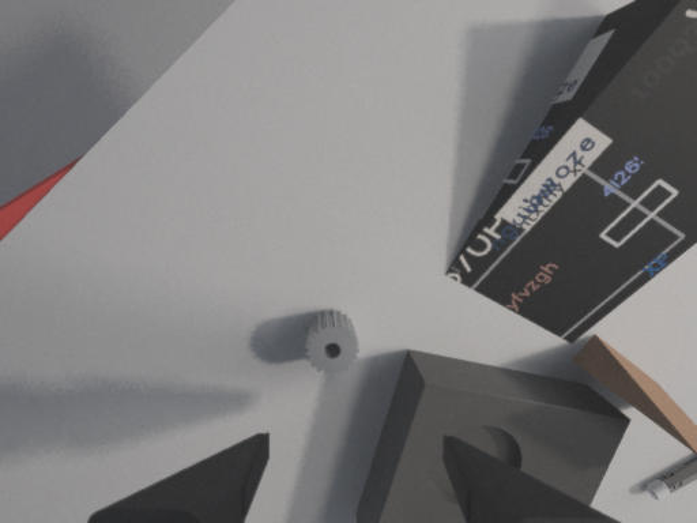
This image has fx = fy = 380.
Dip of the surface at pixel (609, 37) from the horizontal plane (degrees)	90°
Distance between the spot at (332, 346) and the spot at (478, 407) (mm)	68 millimeters
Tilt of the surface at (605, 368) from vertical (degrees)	0°
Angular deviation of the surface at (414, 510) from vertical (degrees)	90°
